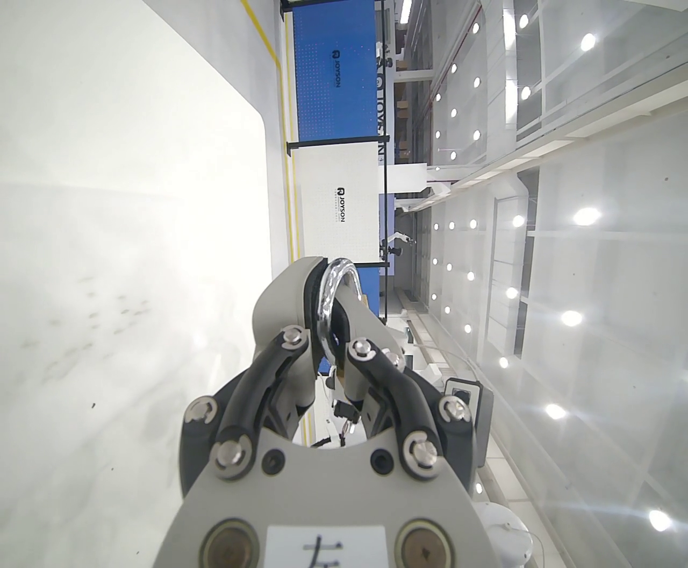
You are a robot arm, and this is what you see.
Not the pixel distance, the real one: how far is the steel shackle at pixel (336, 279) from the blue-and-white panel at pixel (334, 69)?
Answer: about 11.2 ft
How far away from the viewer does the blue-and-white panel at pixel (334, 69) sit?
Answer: about 8.7 ft
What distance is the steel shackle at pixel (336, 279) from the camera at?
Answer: about 0.4 ft
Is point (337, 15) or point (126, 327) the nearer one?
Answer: point (126, 327)
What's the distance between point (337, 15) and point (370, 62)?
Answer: about 1.8 ft
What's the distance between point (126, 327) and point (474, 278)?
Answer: about 23.0 ft
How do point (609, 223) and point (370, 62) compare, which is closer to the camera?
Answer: point (370, 62)
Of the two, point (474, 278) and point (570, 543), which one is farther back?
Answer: point (474, 278)
